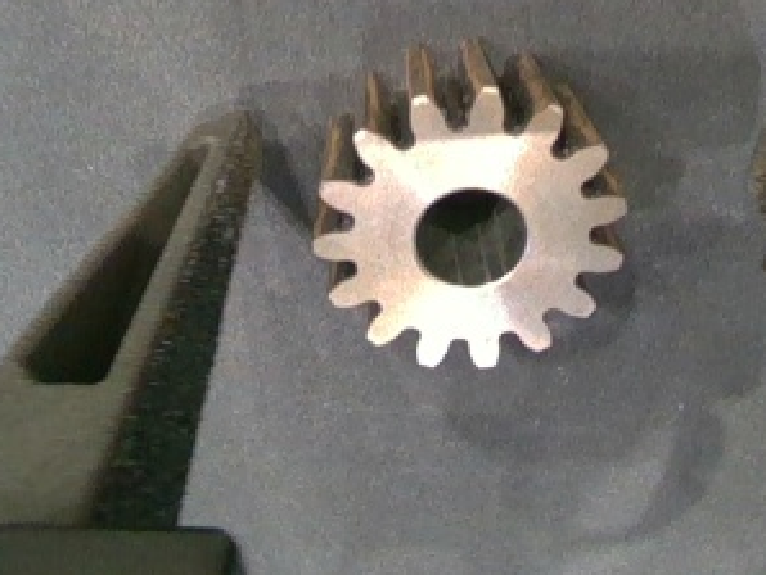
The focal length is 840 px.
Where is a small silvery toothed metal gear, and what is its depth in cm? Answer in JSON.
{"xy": [448, 260], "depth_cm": 12.0}
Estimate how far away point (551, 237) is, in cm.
11.1
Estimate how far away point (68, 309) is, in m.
0.085
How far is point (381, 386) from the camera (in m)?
0.153
